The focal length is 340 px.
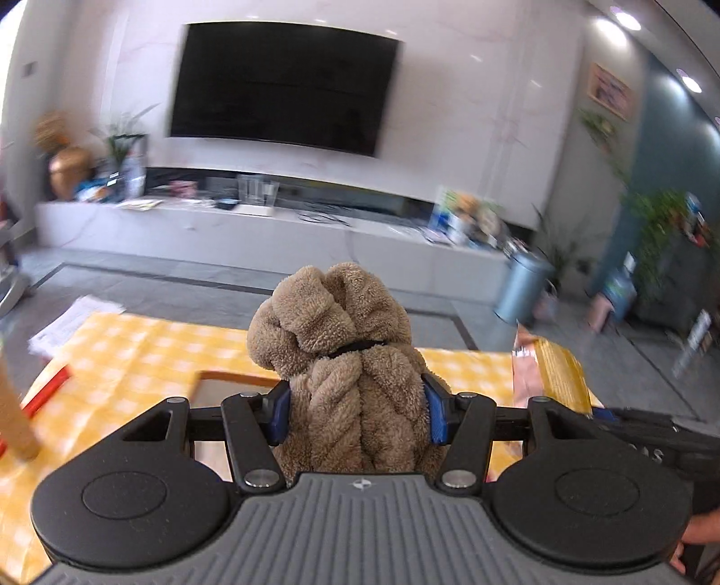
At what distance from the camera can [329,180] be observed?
171.5cm

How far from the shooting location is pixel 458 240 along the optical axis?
177.8cm

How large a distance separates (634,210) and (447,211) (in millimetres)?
1528

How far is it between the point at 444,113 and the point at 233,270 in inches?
54.71

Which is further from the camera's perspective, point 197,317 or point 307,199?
point 307,199

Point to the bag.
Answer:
(554,378)

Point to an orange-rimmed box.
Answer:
(234,377)

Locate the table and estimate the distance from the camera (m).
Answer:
[135,356], 0.464 m

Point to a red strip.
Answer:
[45, 396]

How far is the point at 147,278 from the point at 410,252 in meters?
1.33

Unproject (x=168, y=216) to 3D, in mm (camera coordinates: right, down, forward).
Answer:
(-998, -437, 1490)

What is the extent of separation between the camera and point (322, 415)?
0.12 meters

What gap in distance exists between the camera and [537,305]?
1.68 metres

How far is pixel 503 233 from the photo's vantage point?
1855mm

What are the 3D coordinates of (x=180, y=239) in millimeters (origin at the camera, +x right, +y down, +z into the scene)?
(-948, -322, 1553)

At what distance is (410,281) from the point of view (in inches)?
69.37

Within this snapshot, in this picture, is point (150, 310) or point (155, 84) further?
point (155, 84)

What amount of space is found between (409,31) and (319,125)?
734 mm

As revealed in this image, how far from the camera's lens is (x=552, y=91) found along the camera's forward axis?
58.51 inches

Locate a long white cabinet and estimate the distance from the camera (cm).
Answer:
(270, 234), 158.8 cm

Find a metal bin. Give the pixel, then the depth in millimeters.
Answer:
(522, 288), 1624 millimeters

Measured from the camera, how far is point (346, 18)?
4.199ft

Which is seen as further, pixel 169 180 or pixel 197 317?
pixel 169 180
